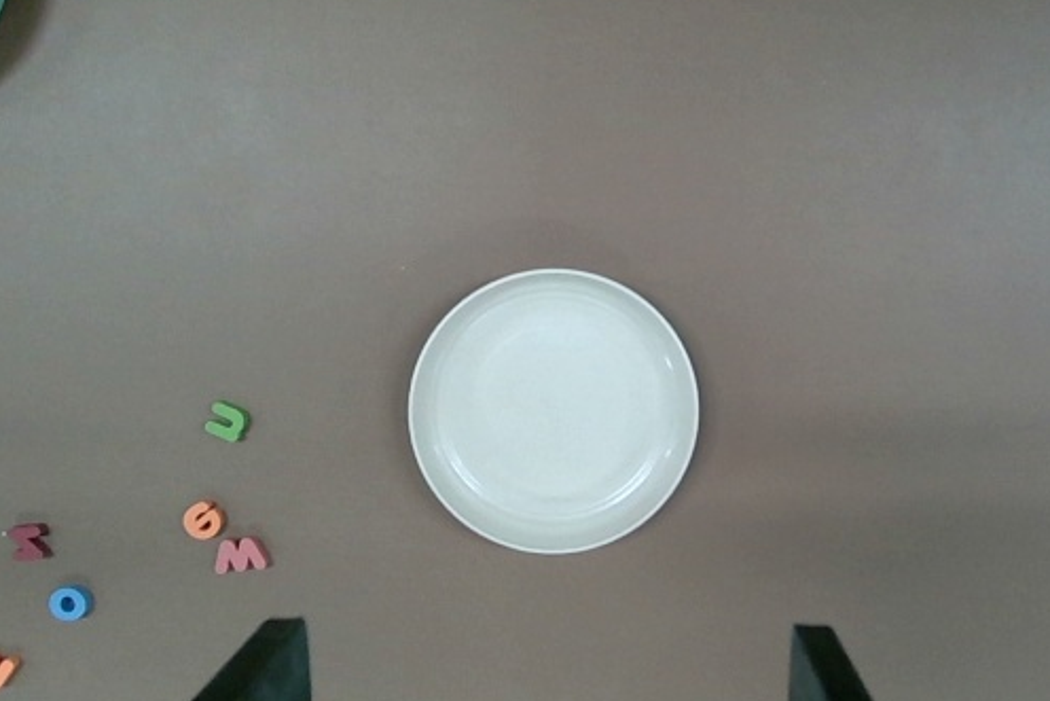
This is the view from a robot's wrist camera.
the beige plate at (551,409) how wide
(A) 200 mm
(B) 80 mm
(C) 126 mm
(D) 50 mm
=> A
